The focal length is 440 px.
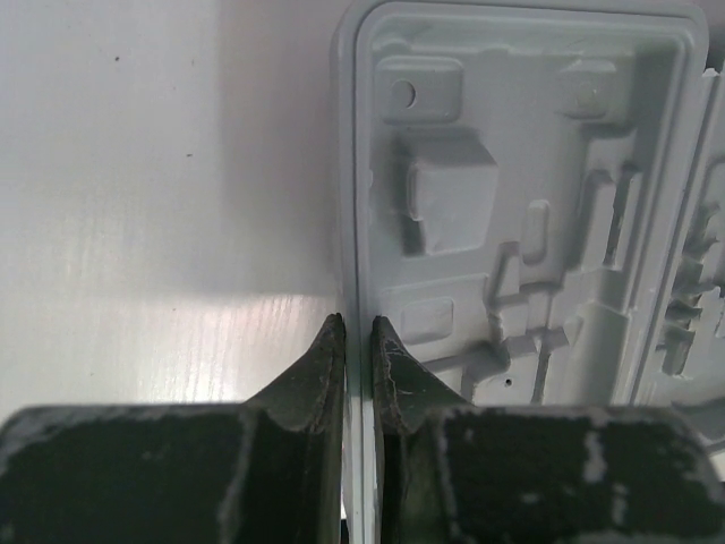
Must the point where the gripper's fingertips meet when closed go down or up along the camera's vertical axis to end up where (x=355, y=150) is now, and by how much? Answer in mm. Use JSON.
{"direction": "up", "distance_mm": 53}

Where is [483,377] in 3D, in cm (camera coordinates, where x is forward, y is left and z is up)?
(16.5, -4.4, -4.0)

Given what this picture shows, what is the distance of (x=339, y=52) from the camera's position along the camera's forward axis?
11.7 cm

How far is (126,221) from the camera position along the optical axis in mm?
132

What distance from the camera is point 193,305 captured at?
0.149 meters

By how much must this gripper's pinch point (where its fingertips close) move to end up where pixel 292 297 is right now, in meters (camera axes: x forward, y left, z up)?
(0.010, 0.024, 0.010)

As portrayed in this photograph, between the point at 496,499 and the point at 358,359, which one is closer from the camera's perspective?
the point at 496,499

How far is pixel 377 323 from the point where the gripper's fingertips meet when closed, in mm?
16

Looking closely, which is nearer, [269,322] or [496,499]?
[496,499]

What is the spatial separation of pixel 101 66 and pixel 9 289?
0.072 meters

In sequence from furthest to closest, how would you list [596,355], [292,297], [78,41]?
1. [596,355]
2. [292,297]
3. [78,41]

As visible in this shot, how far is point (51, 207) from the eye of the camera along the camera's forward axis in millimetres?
124

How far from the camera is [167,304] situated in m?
0.147

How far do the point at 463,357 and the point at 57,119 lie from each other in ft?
0.488

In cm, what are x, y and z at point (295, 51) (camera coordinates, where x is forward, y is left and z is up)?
(12.6, 2.0, 6.3)

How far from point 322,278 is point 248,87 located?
6.7cm

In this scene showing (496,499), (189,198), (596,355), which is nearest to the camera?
(496,499)

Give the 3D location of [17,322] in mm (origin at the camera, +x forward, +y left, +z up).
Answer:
(135, 108, -15)

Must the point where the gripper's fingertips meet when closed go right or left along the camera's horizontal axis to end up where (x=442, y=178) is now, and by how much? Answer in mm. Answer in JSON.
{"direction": "right", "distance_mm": 24}

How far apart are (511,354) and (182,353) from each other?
0.394ft

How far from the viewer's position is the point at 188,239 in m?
0.139

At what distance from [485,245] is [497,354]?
45mm

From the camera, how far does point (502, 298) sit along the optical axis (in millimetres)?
161

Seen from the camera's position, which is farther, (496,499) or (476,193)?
(476,193)

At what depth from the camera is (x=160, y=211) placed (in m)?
0.133

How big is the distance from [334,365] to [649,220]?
0.131 metres

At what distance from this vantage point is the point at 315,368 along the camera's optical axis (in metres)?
0.098
